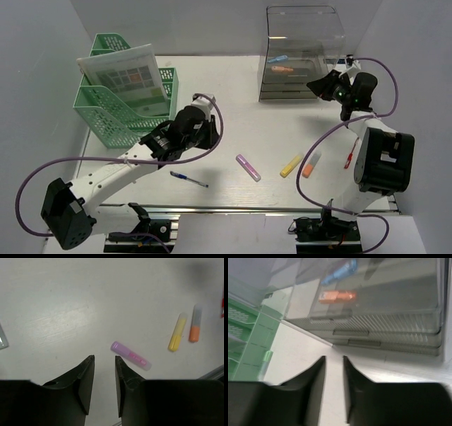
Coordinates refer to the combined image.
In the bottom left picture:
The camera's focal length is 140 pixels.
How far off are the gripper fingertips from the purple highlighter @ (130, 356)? About 196 millimeters.
